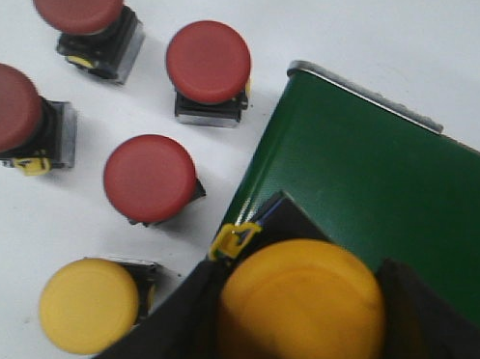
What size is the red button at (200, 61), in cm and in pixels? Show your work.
Real span ≈ 3.7 cm
Edge pixels: (166, 61), (250, 61)
Span in the image = 250 - 166 = 84 px
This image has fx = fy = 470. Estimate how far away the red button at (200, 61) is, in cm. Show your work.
Depth = focal length · real span / span in the image = 470 · 3.7 / 84 = 20.7 cm
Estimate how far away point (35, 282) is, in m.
0.258
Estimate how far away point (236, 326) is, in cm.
11.0
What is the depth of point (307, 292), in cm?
10.9
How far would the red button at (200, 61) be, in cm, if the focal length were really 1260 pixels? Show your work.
Depth = focal length · real span / span in the image = 1260 · 3.7 / 84 = 55.5 cm
